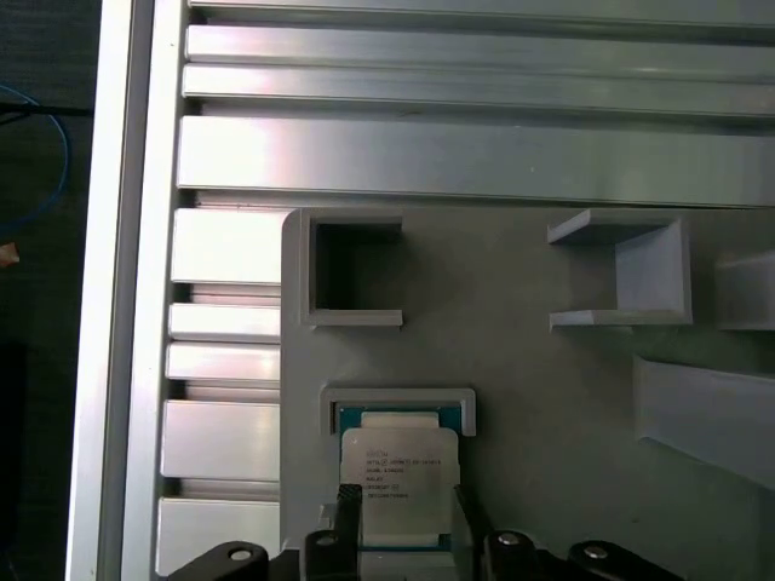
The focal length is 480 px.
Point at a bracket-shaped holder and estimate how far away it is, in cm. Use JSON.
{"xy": [649, 241], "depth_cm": 16.8}
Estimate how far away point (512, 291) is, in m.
0.19
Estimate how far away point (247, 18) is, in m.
0.21
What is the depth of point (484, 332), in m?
0.19
